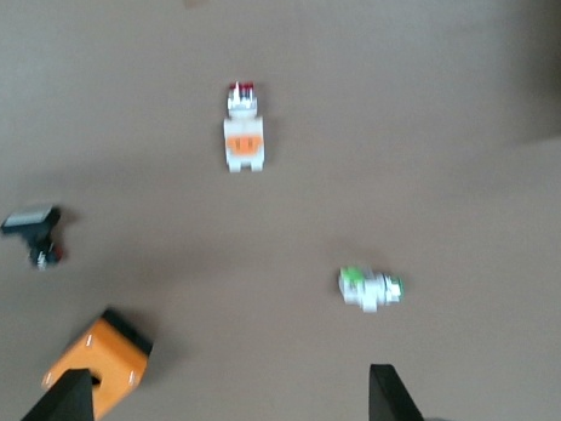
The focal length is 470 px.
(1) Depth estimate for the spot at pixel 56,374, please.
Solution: 18.8 inches
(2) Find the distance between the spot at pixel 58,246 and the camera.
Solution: 19.6 inches
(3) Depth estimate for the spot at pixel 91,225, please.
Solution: 19.4 inches
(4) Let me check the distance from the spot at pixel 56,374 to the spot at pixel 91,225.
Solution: 6.2 inches
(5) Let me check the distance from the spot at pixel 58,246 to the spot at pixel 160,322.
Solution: 5.5 inches
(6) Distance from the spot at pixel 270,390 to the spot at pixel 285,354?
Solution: 2.0 inches
